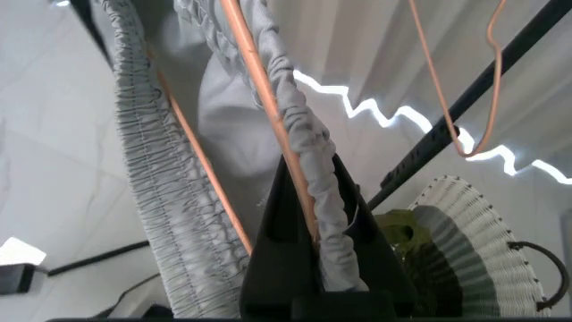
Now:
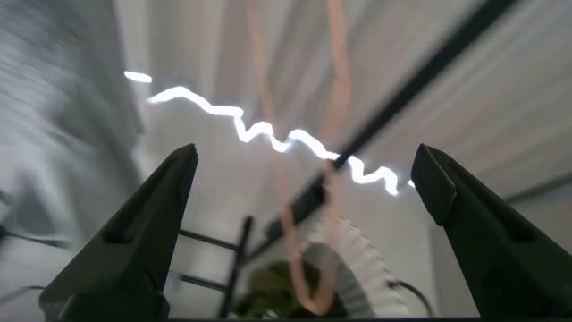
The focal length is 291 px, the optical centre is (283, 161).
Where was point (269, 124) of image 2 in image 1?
[374, 101]
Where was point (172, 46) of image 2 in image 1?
[290, 31]
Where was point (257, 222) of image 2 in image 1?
[367, 188]
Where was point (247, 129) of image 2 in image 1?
[354, 106]
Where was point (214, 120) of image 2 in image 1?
[323, 98]
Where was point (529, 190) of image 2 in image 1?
out of view
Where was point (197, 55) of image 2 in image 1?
[312, 38]
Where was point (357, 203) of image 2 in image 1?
[469, 181]
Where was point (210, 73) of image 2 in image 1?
[322, 54]
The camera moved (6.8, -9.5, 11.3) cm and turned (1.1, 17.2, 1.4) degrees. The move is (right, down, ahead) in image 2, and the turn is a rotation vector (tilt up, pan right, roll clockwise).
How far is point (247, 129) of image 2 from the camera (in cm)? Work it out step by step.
Match in image 1: (354, 106)
Lens distortion: small
With the camera's turn undone = (354, 106) rotated by (-1.1, -17.2, -1.4) degrees = (264, 113)
Parallax in x = 264 - 247 = 17 px
Pixels from centre = 264 - 283 = -19 px
Depth = (focal length * move right - pixels from centre * move ahead) / parallax = (291 * 6.8 - (-19) * 11.3) / 17 = (1978.8 - (-214.7)) / 17 = 2193.5 / 17 = 129.0 cm
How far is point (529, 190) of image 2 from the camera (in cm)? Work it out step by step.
Match in image 1: out of view, so can't triangulate
Estimated depth ~ 116.9 cm
